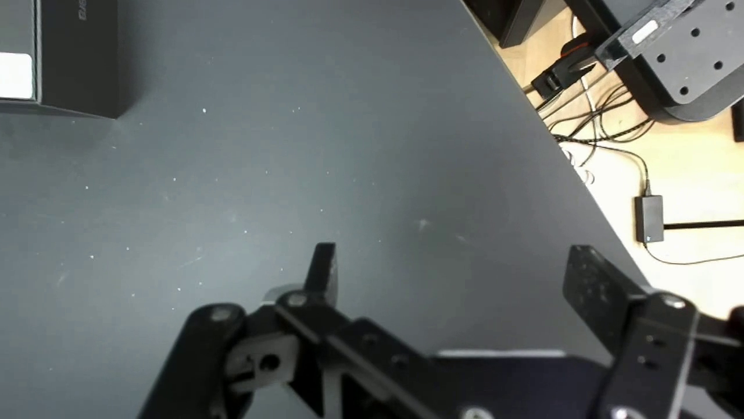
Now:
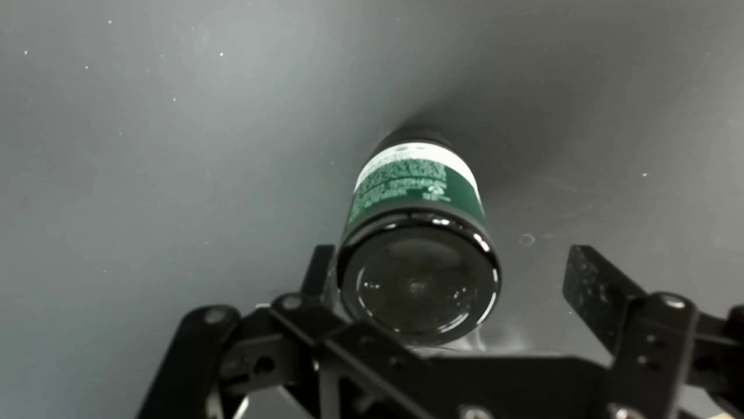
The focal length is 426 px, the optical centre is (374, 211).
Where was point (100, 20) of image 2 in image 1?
[195, 281]
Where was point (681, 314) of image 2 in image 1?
on the gripper
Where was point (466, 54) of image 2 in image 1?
[438, 328]
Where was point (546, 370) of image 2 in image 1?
on the gripper
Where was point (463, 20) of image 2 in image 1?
[436, 307]
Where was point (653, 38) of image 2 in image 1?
[557, 330]
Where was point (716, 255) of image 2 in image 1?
out of view
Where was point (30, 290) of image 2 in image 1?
out of view
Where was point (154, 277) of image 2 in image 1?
out of view
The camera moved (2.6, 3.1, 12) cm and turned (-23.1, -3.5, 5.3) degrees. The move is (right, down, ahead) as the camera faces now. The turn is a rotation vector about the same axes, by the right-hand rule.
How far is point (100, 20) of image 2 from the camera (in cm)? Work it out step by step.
Same point in image 1: (195, 281)
Lens distortion: small
Corrected for the turn = (195, 281) rotated by (23.1, 3.5, -5.3) degrees = (223, 122)
Shift in x = 223 - 100 = 123 px
Pixels from centre = 223 - 374 = -151 px
Depth = (focal length * move right - pixels from centre * move ahead) / shift = (426 * 2.6 - (-151) * 12) / 123 = (1107.6 - (-1812)) / 123 = 2919.6 / 123 = 23.7 cm
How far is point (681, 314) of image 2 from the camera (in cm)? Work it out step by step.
Same point in image 1: it moves with the camera, so can't triangulate
Estimated depth ≈ 11.0 cm
